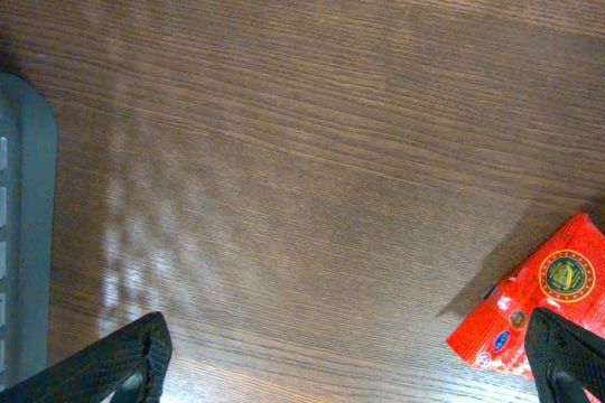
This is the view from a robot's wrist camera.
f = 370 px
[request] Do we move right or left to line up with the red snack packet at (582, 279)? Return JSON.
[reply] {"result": "right"}
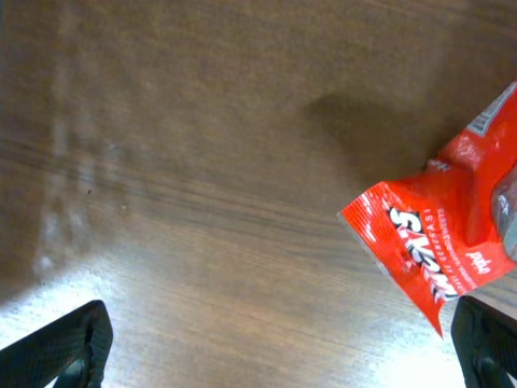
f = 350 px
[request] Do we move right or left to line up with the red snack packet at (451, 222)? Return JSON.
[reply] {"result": "right"}
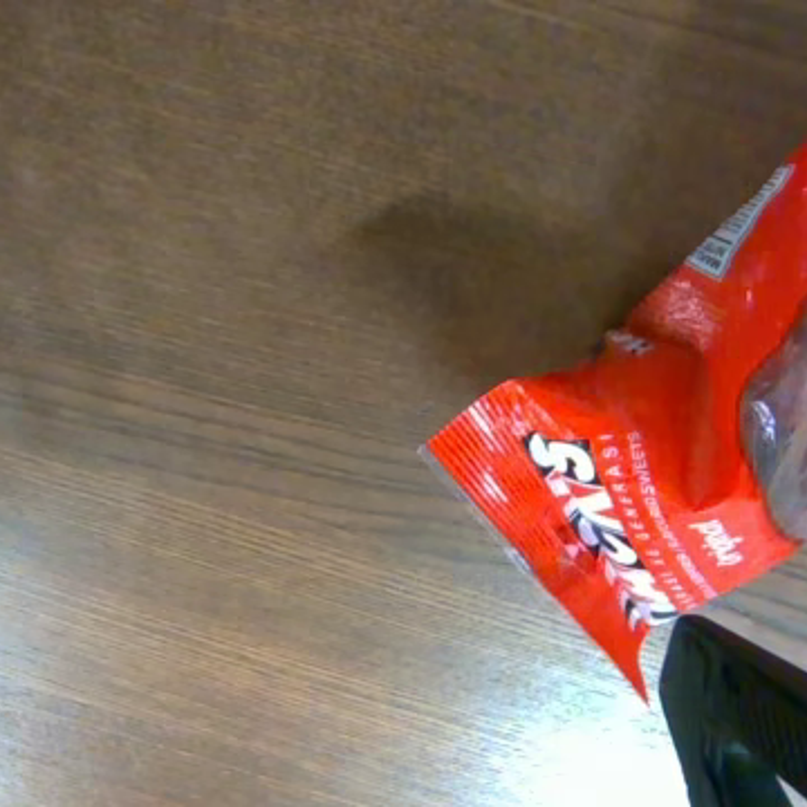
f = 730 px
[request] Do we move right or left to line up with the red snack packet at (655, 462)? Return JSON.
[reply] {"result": "right"}
